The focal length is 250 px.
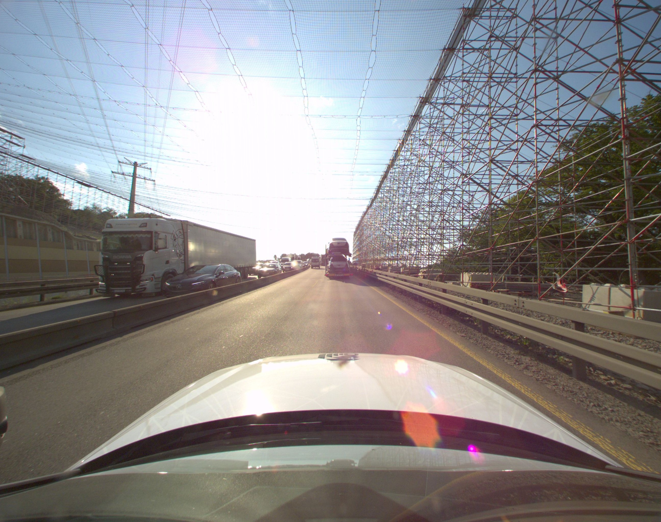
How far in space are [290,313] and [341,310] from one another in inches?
62.0

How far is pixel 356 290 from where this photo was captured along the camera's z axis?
13101 millimetres

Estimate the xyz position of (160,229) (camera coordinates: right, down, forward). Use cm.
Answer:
(-855, -143, 1208)

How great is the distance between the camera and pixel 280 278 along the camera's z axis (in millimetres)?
22434

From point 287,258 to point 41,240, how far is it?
47804 millimetres

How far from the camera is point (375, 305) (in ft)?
28.2

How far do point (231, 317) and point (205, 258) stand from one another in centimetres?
1094

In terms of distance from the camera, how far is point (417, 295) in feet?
33.6

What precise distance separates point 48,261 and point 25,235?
5561mm

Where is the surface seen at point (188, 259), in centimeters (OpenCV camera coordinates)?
(-843, -1, 1421)

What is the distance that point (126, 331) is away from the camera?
5.64m

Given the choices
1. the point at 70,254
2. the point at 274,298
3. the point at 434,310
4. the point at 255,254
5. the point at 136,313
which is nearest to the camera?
the point at 136,313

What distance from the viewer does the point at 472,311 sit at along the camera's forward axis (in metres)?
5.09

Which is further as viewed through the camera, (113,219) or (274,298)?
(113,219)

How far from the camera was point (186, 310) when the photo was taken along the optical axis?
8.07 m

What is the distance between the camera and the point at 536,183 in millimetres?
8467

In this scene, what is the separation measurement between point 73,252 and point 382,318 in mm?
75213

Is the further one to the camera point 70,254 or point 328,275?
point 70,254

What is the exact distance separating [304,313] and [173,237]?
986 cm

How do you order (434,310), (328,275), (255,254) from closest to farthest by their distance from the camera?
(434,310) < (328,275) < (255,254)

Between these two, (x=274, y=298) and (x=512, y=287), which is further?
(x=512, y=287)

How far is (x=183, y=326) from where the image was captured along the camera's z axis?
19.6ft

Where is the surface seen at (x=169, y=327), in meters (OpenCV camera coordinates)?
(-3.97, 1.62, 5.93)
